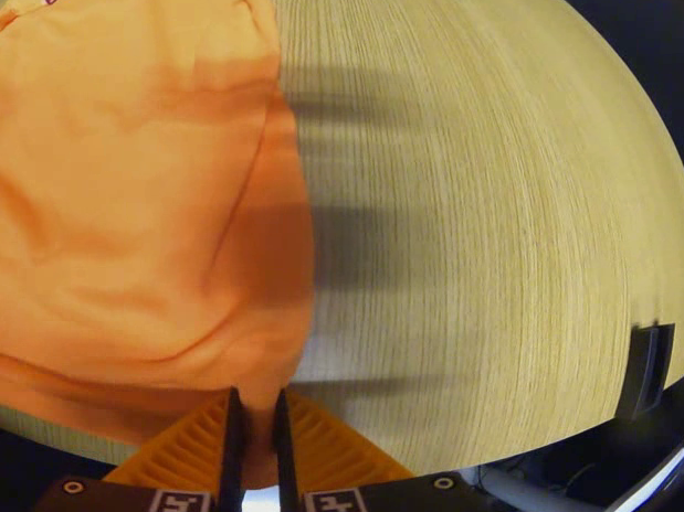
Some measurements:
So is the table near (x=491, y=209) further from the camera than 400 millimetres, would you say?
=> no
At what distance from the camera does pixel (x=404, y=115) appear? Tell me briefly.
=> The camera is 169 millimetres from pixel (x=404, y=115).
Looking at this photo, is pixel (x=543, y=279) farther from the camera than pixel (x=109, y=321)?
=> yes
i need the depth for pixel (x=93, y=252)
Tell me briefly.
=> I'd estimate 121 millimetres.
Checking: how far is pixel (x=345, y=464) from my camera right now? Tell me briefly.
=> Its depth is about 91 millimetres.
